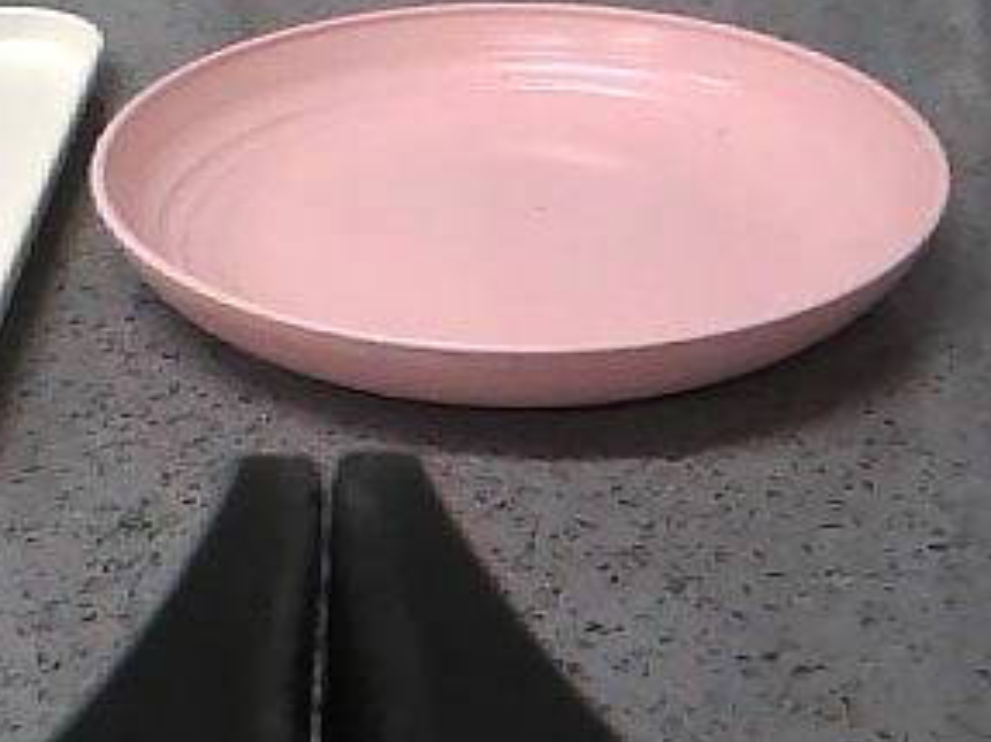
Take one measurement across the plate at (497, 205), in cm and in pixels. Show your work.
Physical span ≈ 18.6 cm
Endpoints: (98, 205), (944, 205)
Span in pixels = 944 − 98 = 846 px
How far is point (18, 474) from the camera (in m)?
0.338
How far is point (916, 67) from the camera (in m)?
0.523
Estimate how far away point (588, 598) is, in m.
0.298
